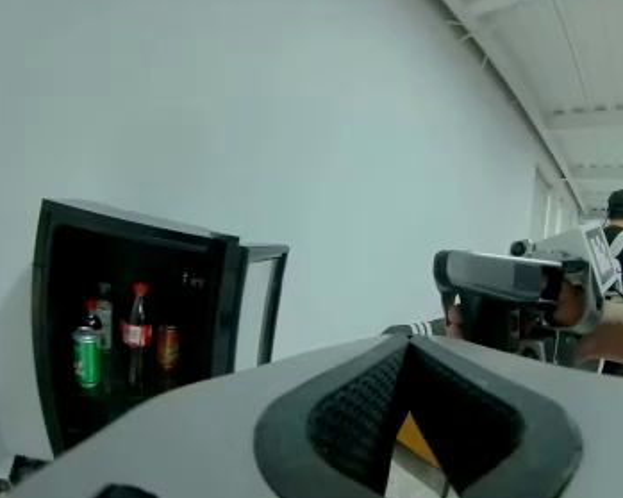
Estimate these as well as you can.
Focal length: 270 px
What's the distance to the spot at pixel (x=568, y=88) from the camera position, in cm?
I'd say 143 cm.
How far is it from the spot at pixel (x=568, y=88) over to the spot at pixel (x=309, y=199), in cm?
About 261 cm, straight-line.
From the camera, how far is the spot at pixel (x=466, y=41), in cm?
140 cm from the camera.
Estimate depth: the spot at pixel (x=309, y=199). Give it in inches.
Estimated at 43 in.
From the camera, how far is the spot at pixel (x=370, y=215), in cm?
About 124 cm from the camera.
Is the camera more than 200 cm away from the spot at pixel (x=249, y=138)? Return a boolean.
False
